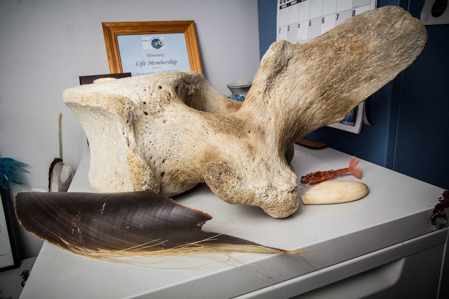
[request] Would you say the oval white bone piece located at (x=335, y=192) is wider than 4.7 cm?
[reply] no
[request] Actual length of the oval white bone piece located at (x=335, y=192), please. Use a full sentence.
[reply] Along its longest axis, the oval white bone piece located at (x=335, y=192) measures 10.5 cm.
[request] which of the gold wooden picture frame located at (x=149, y=31) and the large bone located at (x=233, y=133) does the camera see from farther away
Use a full sentence.
[reply] Ranking the gold wooden picture frame located at (x=149, y=31) and the large bone located at (x=233, y=133) by depth, the farther comes out as the gold wooden picture frame.
